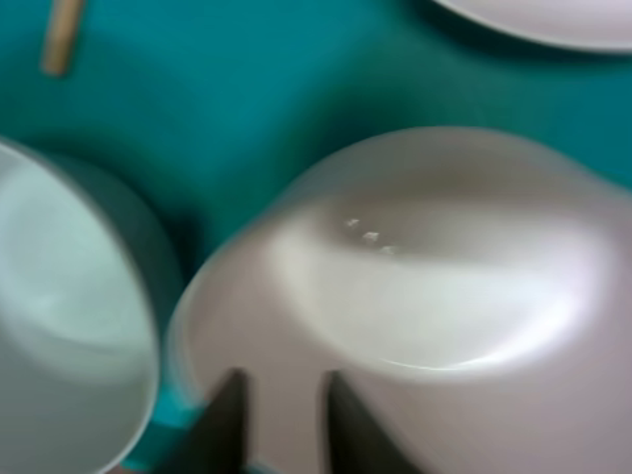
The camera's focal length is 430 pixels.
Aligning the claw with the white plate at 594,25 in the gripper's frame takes 7.9cm to the right and 7.5cm up.
